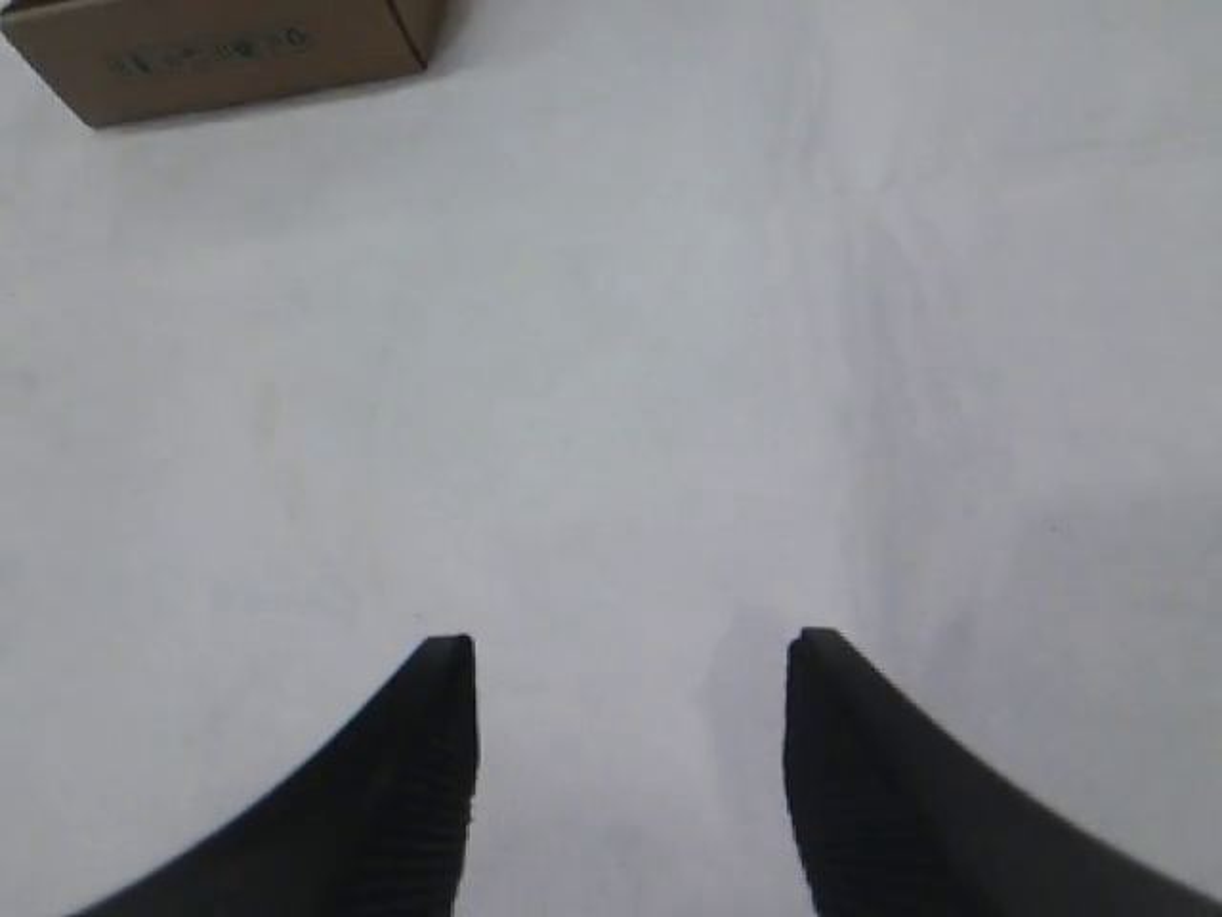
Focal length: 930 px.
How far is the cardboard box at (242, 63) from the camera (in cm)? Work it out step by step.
True size ≈ 15.0 cm
Edge pixels: (29, 63), (426, 63)
Size in the image = 426 − 29 = 397 px
Distance = focal length × true size / size in the image = 930 × 15.0 / 397 = 35.1 cm
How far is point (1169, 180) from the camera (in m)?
0.238
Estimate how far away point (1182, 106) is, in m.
0.250
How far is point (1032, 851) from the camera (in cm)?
7.1
